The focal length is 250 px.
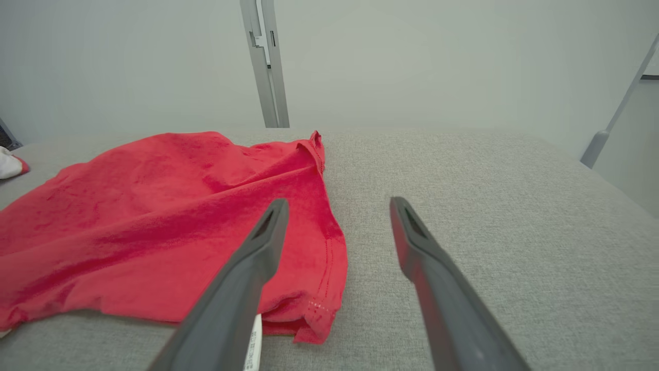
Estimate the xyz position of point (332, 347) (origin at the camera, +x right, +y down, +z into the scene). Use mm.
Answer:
(2, 108, 168)

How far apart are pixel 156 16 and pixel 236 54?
0.22m

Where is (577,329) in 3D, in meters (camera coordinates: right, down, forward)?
(0.171, 0.099, 0.166)

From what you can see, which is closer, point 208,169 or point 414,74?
point 208,169

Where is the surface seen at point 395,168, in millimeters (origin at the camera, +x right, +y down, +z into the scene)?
(85, -21, 325)

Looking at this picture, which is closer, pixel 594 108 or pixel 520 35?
pixel 520 35

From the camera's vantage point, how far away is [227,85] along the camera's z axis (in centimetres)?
72.3

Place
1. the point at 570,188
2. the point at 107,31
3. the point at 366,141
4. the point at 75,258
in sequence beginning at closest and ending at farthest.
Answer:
the point at 75,258 < the point at 570,188 < the point at 366,141 < the point at 107,31

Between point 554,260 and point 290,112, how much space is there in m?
0.69

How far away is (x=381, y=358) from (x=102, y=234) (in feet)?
0.76

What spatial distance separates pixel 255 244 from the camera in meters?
0.08

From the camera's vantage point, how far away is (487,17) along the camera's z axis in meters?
0.58

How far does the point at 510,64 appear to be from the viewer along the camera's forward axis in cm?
63.6

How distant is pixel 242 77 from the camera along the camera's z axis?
0.71 meters

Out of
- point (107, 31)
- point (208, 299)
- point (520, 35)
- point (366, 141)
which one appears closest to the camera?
point (208, 299)

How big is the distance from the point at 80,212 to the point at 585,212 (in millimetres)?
515

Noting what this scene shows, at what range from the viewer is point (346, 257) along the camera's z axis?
202 mm

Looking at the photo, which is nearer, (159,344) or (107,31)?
(159,344)

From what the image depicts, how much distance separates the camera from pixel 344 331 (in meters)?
0.17

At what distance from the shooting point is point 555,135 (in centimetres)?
73.1

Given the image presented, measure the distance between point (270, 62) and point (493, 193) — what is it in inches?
24.58

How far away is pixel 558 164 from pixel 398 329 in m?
0.34

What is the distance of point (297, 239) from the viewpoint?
219 millimetres
